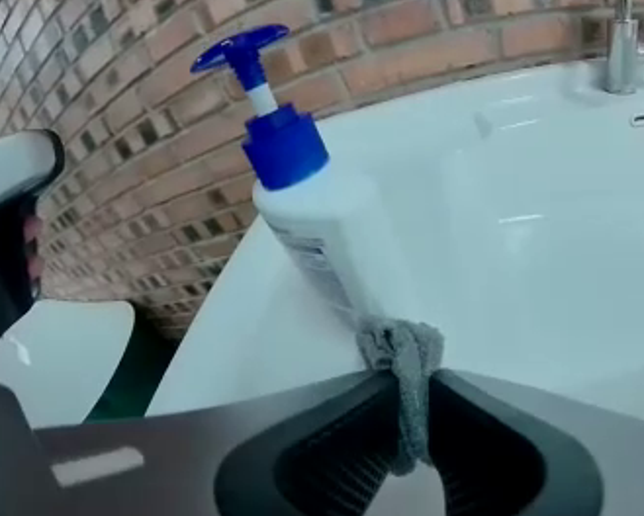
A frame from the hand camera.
- distance from camera to the grey cloth located at (410, 368)? A rough figure will do.
- around 10 cm
- What's the 3D distance the grey cloth located at (410, 368) to the soap dispenser located at (310, 206)? A rough figure will do.
- around 7 cm
- How far away does the soap dispenser located at (310, 206) sit from the point where this was shot? A rough figure will do.
- around 11 cm
- Depth to the point at (249, 73), please. A rough figure will do.
- around 10 cm
- distance from camera to the point at (521, 38)? A rough figure will do.
- around 28 cm
